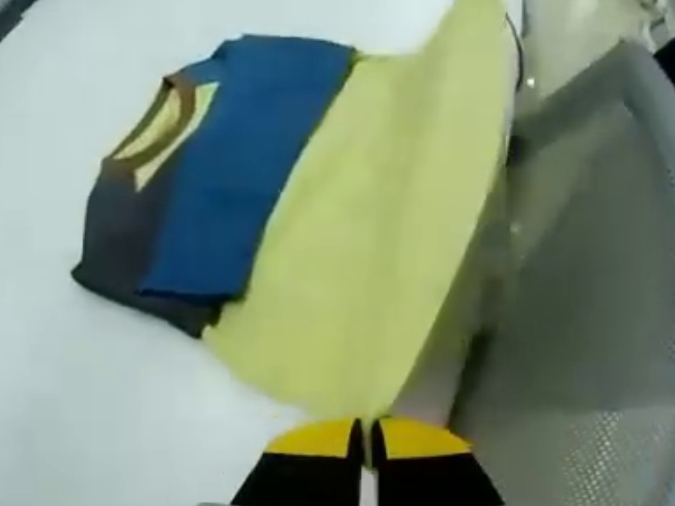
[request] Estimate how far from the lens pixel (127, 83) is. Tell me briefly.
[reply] That's 15.5 in.
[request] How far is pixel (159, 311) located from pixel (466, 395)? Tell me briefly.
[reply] Best guess: 9.6 in.
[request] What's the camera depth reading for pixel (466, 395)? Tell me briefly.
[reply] Roughly 10.1 in.
